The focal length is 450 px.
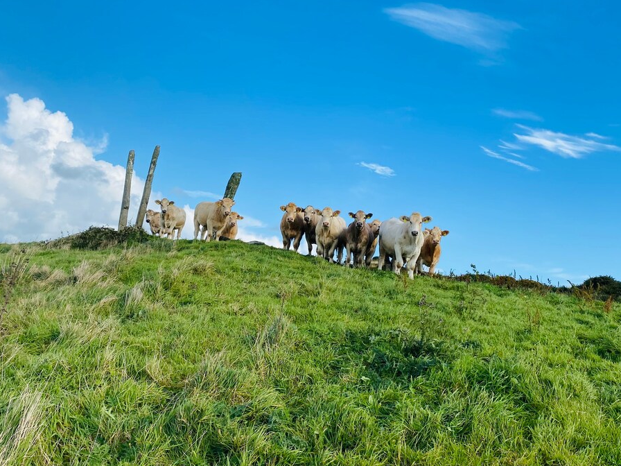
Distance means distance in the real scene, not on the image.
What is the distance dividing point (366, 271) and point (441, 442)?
11132 mm

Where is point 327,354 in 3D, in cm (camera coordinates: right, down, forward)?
(25, 178, 660)

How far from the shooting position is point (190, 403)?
478cm

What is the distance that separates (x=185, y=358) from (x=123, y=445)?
5.97ft

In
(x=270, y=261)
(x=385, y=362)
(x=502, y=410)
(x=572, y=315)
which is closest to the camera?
(x=502, y=410)

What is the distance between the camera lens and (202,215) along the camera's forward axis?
27.5 m

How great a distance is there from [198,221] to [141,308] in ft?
65.8

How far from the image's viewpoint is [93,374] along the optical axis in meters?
5.49

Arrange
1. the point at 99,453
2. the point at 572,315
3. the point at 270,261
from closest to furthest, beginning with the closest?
the point at 99,453
the point at 572,315
the point at 270,261

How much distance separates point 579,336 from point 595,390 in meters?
3.18

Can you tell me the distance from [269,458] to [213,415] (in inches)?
32.2

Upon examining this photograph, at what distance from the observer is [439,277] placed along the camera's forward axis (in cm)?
1755

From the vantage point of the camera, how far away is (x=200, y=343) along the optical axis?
6716mm

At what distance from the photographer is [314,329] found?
302 inches

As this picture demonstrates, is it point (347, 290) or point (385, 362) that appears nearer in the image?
point (385, 362)

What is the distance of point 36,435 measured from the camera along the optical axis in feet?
13.9

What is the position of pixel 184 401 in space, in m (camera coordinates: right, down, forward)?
(-1.34, 1.80, 4.83)

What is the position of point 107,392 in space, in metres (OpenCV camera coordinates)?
(-2.32, 1.83, 5.21)

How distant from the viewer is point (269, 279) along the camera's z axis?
11.6 m

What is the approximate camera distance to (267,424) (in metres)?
4.70

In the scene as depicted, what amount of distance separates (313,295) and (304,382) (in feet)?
15.1

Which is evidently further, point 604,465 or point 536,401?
point 536,401

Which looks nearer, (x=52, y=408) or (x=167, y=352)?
(x=52, y=408)
